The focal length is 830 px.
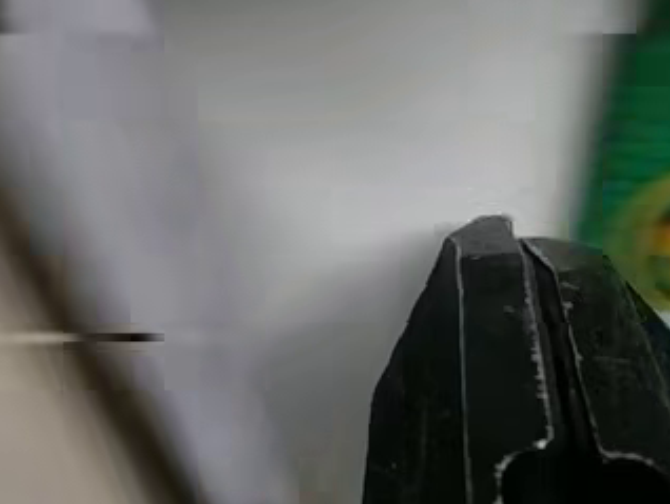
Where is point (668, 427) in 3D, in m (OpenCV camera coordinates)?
(0.026, 0.014, 0.062)

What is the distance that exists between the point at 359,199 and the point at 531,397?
38mm

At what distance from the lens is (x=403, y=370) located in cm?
7.2

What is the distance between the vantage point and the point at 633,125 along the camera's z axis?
0.107 m

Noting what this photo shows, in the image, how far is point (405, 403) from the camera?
0.223ft

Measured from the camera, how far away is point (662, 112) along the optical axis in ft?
0.344

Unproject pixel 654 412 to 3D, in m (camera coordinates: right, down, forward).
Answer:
(0.025, 0.013, 0.063)

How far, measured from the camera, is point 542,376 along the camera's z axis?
6.5 cm

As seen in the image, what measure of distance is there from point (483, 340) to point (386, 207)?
0.030m

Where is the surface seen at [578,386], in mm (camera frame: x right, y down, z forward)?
(19, 11, 64)

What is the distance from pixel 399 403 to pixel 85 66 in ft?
0.150

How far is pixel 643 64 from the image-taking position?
0.104 meters

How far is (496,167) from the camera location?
0.101 metres

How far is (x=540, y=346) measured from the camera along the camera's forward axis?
0.223 ft

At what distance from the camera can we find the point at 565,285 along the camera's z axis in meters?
0.080
